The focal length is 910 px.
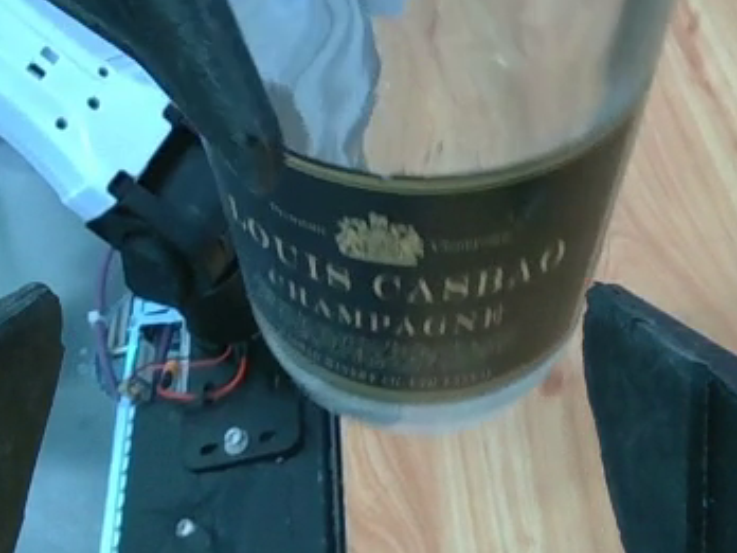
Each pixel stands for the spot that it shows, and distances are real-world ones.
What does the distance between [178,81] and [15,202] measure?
65.5 centimetres

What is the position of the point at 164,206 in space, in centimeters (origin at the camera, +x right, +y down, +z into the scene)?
(-9.9, -3.4, 43.7)

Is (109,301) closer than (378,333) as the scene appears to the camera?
No

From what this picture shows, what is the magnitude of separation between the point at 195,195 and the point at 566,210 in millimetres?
325

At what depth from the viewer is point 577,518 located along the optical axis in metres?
0.435

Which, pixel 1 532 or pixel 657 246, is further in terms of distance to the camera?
pixel 657 246

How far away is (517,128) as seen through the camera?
0.126 m

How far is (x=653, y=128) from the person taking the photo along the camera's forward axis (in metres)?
0.553

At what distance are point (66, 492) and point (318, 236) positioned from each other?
17.50 inches

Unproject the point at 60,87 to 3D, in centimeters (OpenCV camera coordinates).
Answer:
(-14.4, -8.8, 41.7)

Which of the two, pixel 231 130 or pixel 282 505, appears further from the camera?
pixel 282 505

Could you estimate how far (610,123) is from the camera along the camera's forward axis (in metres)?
0.135

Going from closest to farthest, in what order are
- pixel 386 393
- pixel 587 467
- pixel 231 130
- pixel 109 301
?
pixel 231 130, pixel 386 393, pixel 587 467, pixel 109 301

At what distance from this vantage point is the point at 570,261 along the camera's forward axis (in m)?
0.157

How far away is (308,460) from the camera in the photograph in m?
0.495

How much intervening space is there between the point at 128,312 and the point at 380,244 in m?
0.485

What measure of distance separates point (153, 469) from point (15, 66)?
23.6 cm

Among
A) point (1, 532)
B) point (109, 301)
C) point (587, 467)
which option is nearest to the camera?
point (1, 532)

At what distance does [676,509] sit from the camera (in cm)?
11.0

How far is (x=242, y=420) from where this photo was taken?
1.691 ft

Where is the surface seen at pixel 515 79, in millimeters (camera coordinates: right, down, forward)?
(20, -26, 120)

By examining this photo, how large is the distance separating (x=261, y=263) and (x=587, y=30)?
0.068 meters

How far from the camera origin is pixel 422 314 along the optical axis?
15.7 centimetres
